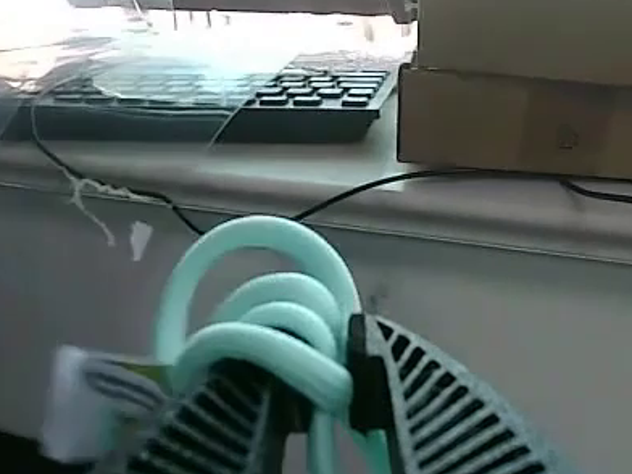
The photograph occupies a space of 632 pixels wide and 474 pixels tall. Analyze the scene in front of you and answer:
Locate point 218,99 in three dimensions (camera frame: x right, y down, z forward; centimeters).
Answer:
(-5.7, -8.1, 43.2)

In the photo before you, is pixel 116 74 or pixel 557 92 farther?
pixel 116 74

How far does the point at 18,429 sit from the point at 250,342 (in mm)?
556

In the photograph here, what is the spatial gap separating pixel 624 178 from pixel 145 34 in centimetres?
35.8

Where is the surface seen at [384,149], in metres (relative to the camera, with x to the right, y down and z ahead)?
(0.037, -0.048, 0.396)

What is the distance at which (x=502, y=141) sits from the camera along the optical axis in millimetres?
346

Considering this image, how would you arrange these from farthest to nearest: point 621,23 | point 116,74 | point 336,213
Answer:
1. point 116,74
2. point 336,213
3. point 621,23

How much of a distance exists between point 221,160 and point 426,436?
31.9 centimetres

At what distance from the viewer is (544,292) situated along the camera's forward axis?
1.208 feet

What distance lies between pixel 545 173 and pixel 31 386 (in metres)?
0.423

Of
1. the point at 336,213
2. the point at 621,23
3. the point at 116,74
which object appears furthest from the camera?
the point at 116,74

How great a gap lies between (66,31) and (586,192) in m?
0.381

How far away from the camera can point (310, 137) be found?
414 millimetres

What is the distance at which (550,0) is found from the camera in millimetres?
303

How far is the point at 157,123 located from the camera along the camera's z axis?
0.425 meters

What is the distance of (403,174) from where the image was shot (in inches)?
14.35

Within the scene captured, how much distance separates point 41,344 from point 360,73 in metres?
0.300

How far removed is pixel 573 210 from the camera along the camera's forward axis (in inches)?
13.08

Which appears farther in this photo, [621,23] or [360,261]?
[360,261]

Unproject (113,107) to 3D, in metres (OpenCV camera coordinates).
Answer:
(-0.116, -0.076, 0.437)

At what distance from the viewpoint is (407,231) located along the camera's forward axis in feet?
1.217

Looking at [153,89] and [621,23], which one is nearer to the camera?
[621,23]

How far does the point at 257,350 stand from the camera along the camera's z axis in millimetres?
121
